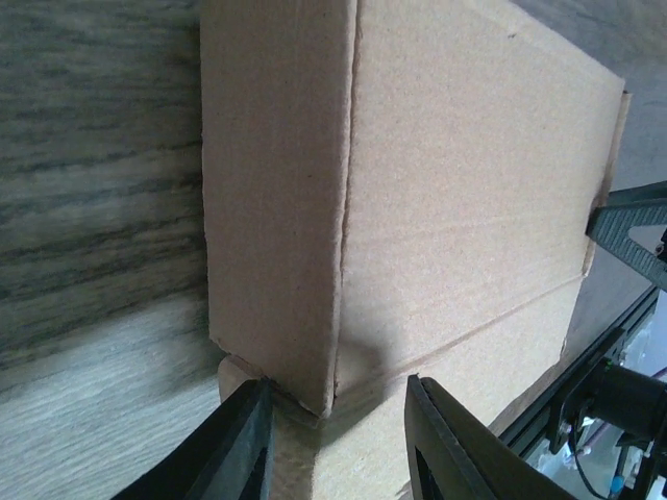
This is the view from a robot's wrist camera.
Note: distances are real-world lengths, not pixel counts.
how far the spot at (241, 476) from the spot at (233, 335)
4.0 centimetres

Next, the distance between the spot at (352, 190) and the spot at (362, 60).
2.2 centimetres

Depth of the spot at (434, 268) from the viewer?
9.9 centimetres

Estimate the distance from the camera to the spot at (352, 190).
7.4 centimetres

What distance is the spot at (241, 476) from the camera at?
6.9 centimetres

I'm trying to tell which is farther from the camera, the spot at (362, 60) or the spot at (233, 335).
the spot at (233, 335)

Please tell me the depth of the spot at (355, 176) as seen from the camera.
7.4 centimetres

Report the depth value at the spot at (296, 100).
7.5 centimetres

